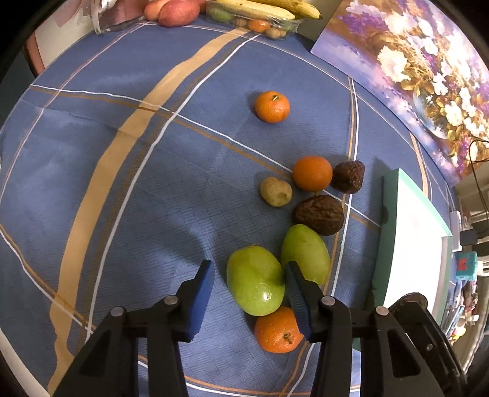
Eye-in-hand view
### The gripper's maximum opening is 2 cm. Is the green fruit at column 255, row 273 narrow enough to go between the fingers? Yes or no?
No.

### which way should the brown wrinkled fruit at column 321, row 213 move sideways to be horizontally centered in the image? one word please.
Left.

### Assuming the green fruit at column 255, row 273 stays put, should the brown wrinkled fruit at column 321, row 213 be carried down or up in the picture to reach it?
Down.

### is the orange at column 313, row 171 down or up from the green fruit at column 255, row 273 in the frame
Up.

